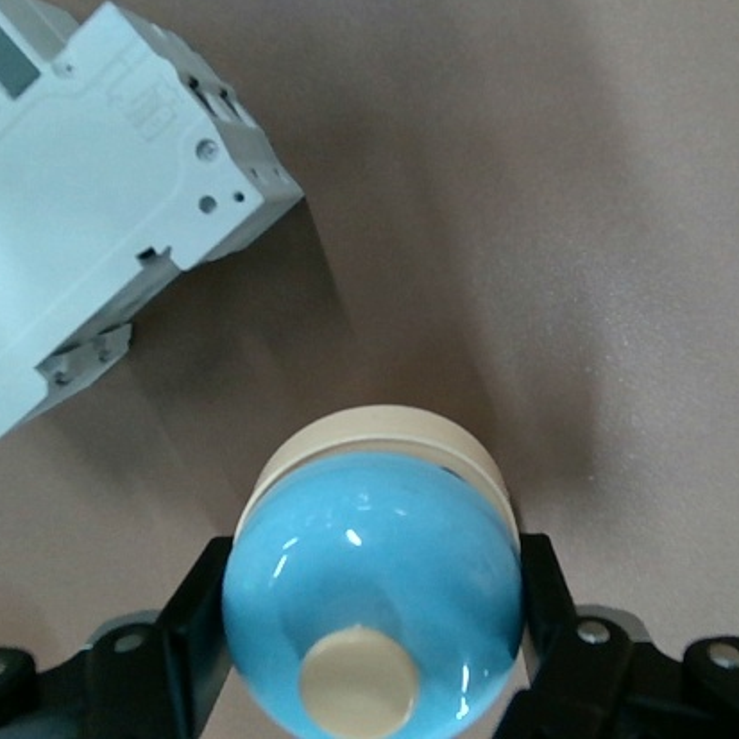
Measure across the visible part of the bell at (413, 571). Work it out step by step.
Physical span ≈ 5.4 cm
Edge pixels: (226, 571), (519, 571)
Apparent span = 519 − 226 = 293 px
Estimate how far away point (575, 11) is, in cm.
14.6
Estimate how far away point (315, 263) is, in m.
0.159
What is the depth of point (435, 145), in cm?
15.3
